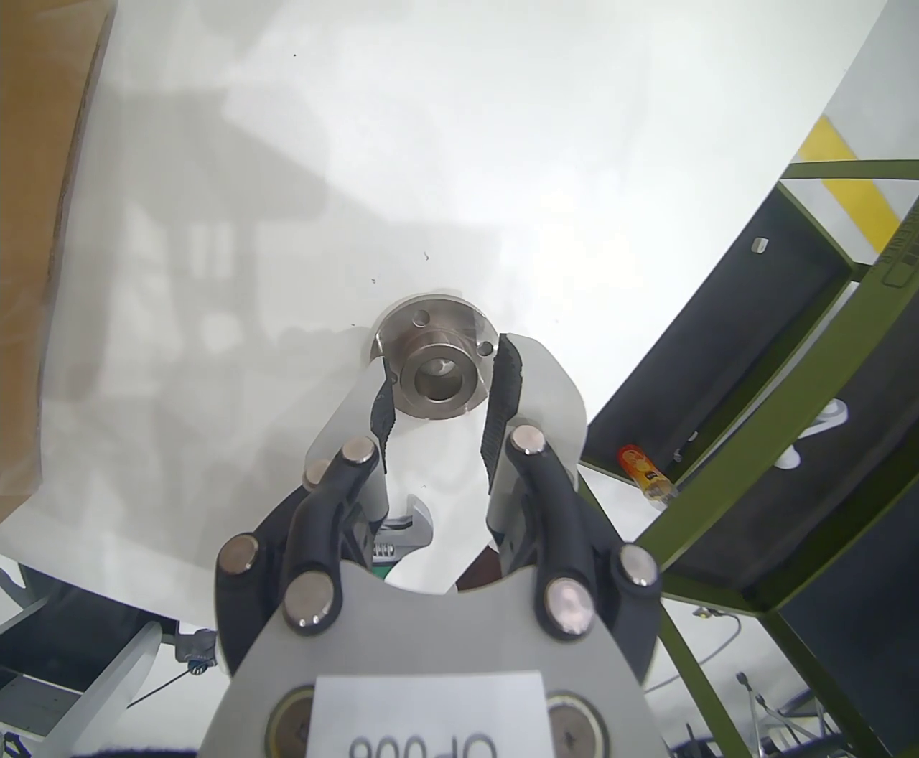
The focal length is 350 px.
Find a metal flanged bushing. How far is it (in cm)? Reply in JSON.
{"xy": [439, 343], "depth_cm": 12.6}
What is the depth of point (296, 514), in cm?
7.4
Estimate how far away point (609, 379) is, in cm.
15.9
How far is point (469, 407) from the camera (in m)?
0.141
